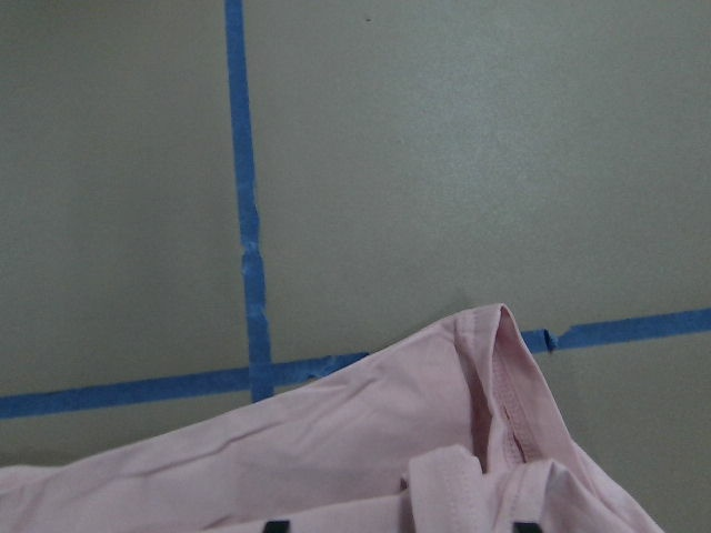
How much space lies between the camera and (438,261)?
23.7cm

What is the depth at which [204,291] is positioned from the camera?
0.776ft

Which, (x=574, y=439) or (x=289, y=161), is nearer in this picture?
(x=574, y=439)

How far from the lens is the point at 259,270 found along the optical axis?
23.9cm

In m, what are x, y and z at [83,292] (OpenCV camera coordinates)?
(-0.127, 0.013, 0.239)

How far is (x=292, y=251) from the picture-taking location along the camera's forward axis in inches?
9.50

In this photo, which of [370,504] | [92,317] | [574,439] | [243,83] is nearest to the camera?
[370,504]

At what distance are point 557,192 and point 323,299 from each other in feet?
0.401

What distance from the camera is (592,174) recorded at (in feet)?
0.814

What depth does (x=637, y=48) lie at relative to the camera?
27.1 centimetres

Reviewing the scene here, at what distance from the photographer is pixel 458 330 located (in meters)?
0.226

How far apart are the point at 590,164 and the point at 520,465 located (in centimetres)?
14.6

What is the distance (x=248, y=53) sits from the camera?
28.0 centimetres

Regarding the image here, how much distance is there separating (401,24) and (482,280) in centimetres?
15.1

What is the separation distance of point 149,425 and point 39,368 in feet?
0.191

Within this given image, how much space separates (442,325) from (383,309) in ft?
0.089

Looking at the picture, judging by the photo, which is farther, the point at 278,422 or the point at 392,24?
the point at 392,24

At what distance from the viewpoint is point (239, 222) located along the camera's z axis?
0.247m

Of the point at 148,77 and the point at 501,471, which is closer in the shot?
the point at 501,471

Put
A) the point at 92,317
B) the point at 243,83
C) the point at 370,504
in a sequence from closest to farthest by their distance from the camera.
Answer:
the point at 370,504, the point at 92,317, the point at 243,83

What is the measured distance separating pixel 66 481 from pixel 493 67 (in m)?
0.279

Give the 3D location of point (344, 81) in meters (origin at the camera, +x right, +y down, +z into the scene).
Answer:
(-0.006, -0.097, 0.271)

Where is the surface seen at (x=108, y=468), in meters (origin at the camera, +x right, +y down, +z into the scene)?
(-0.103, 0.085, 0.213)
